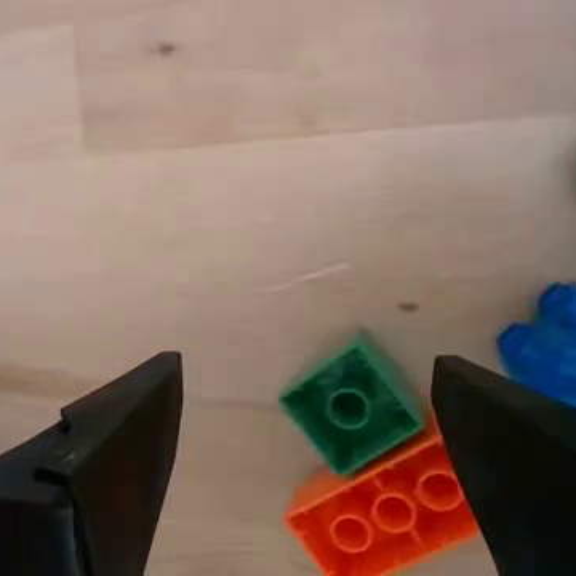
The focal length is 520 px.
To touch the orange block at pixel <381, 504>, the robot must shift its gripper 2.8 cm right, 6.1 cm down and 3.2 cm forward.
Measured sideways from the fingers, the position of the small square green block at pixel <348, 407> is 1.8 cm right.
The small square green block at pixel <348, 407> appears at a camera distance of 16.1 cm.
